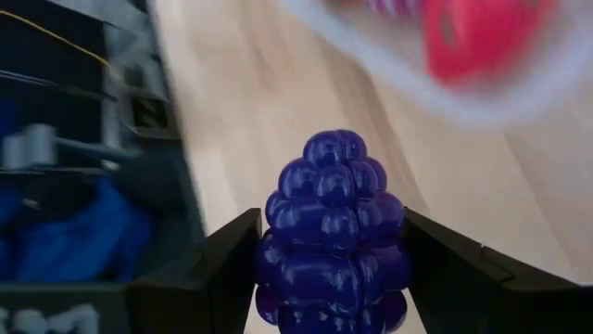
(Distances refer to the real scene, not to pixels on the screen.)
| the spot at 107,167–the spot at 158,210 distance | 25.5 cm |
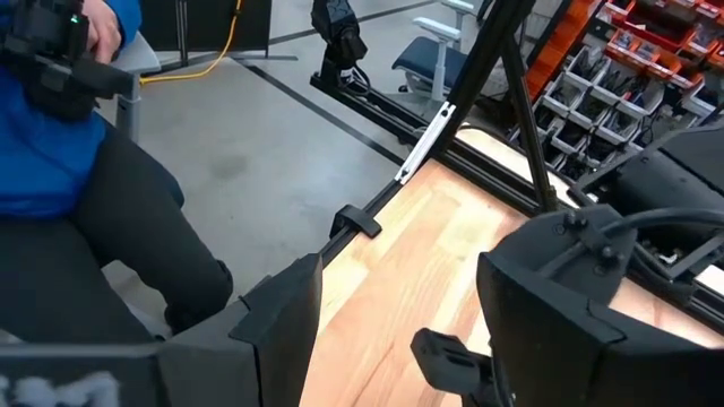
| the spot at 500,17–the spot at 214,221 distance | 123.6 cm |
